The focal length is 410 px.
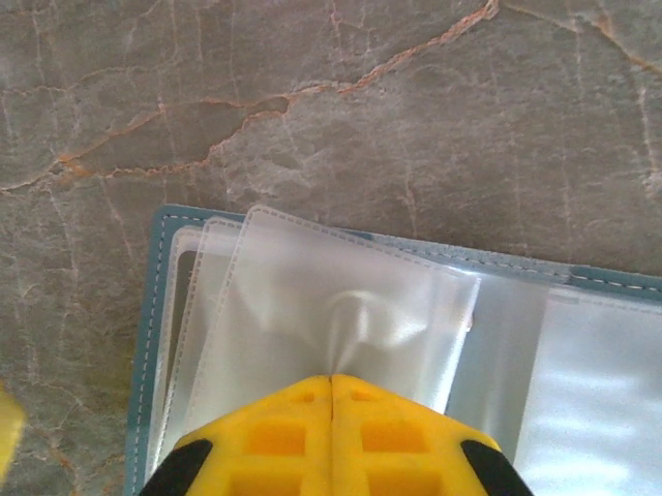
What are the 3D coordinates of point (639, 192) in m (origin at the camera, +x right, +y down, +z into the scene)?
(0.064, -0.011, 0.084)

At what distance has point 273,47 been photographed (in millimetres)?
103

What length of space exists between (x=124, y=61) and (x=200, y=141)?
34 mm

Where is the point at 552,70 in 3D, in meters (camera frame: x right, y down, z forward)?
(0.048, -0.038, 0.087)

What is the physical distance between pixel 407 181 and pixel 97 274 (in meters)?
0.09

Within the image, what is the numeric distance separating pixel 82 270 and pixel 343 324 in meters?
0.08

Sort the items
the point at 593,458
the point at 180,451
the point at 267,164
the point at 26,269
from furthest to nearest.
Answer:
1. the point at 26,269
2. the point at 267,164
3. the point at 593,458
4. the point at 180,451

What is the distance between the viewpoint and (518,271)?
0.289 feet

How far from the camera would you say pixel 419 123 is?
9.5 cm

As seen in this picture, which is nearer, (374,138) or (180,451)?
(180,451)

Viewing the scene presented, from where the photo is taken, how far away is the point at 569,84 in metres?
0.09

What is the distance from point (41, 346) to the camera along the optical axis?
4.90 inches

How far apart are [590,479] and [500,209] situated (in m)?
0.06

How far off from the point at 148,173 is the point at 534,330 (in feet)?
0.35

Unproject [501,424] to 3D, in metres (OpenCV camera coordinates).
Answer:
(0.036, 0.039, 0.087)

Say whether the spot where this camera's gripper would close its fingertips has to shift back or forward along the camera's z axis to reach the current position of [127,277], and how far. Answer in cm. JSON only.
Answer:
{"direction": "forward", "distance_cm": 2.2}

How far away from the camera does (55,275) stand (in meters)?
0.12

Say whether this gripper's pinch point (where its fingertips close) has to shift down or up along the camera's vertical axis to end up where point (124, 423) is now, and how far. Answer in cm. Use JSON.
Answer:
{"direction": "down", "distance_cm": 1.8}

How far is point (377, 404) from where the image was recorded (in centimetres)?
7.7

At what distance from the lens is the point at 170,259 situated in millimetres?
108

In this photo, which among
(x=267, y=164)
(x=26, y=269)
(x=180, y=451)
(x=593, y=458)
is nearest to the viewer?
(x=180, y=451)

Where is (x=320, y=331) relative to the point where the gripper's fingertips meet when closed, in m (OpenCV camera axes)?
(-0.004, -0.015, 0.002)

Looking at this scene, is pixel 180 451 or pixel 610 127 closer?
pixel 180 451

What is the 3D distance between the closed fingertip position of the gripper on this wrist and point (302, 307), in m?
0.02

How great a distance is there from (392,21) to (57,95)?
100 millimetres

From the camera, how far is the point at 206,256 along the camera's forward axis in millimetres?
102

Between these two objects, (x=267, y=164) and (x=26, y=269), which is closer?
(x=267, y=164)
